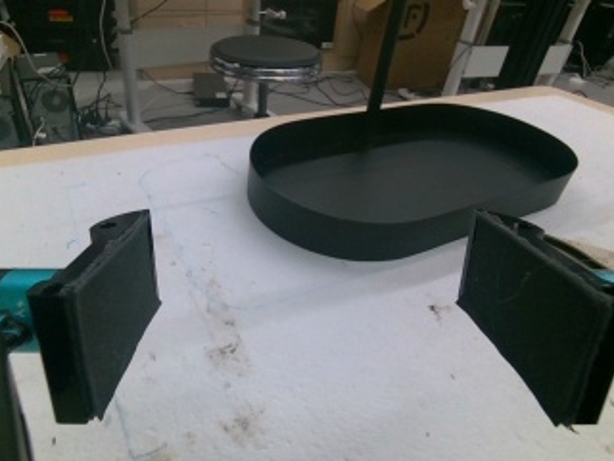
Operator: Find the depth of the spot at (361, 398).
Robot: Somewhere near 0.194 m.
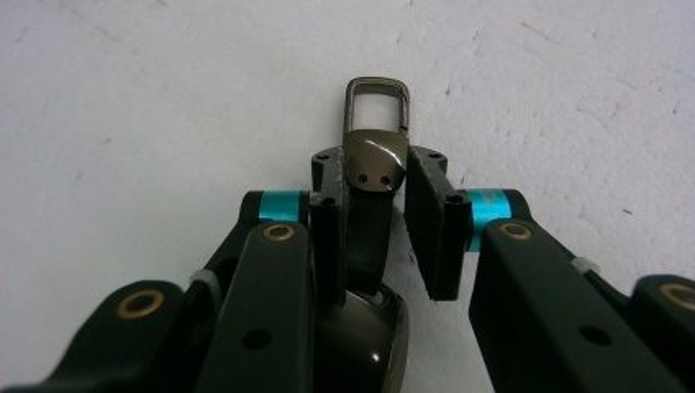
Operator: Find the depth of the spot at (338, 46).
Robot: Somewhere near 0.133 m.
